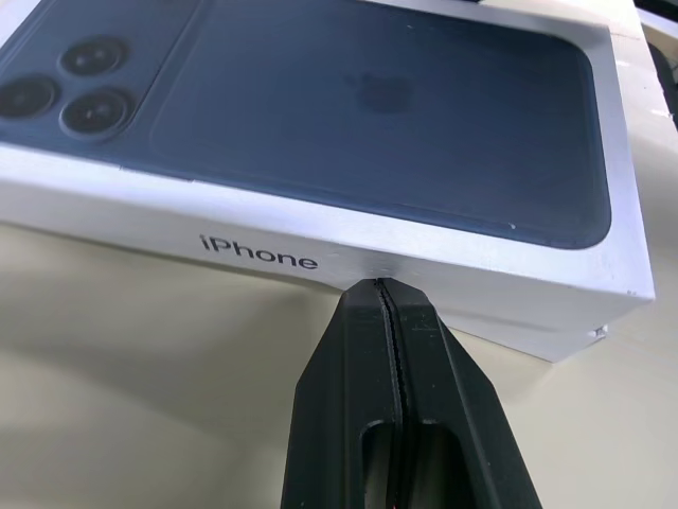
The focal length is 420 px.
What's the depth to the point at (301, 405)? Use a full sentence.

The camera sees the point at (301, 405) at a depth of 61 mm.

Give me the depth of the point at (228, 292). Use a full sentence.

From where the picture was taken, the point at (228, 292) is about 115 mm away.

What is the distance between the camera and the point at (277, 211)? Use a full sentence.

Relative to the camera, the point at (277, 211) sits at a depth of 88 mm.

